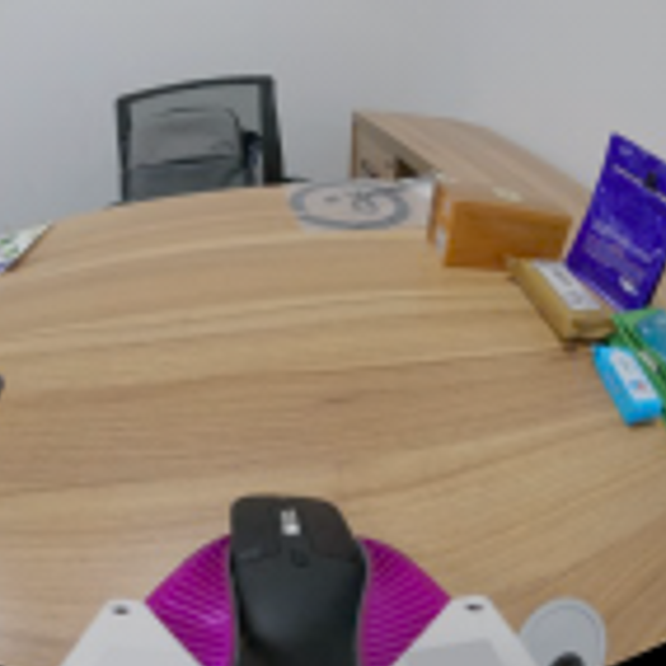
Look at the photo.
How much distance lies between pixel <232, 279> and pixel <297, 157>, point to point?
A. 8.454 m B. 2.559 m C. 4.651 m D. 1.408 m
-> D.
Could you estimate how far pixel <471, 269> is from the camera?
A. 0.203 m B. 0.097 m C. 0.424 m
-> C.
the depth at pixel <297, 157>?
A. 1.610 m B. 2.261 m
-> A.
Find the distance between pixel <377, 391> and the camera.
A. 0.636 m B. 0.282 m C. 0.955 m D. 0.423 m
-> B.
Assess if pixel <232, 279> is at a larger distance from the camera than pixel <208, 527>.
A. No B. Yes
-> B.
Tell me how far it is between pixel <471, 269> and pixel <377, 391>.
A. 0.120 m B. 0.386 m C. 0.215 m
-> C.
